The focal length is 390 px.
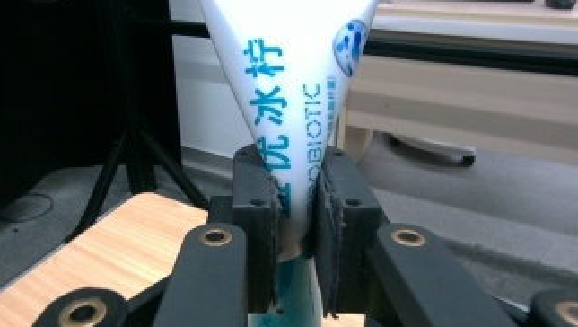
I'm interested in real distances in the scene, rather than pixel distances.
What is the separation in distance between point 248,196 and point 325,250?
2.1 centimetres

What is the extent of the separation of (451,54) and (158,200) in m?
0.734

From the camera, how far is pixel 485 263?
135.9 centimetres

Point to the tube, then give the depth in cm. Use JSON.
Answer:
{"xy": [282, 53], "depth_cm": 8.3}

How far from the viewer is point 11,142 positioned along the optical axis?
1.309 meters

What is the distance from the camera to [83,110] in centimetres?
152.9

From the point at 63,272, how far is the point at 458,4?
1.321 meters

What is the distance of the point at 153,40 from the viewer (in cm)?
139.0

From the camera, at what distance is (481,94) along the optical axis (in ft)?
4.122

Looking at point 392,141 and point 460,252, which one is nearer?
point 460,252

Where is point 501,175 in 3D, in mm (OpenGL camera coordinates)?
(947, -50, -1837)

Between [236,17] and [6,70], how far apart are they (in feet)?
4.890

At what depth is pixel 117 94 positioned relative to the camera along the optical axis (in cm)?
135.2

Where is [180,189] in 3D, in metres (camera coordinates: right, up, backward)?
(-0.478, -0.114, -1.679)

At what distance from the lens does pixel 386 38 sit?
1043 millimetres

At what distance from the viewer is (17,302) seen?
0.394 m

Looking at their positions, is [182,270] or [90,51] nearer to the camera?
[182,270]

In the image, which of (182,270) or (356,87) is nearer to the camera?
(182,270)
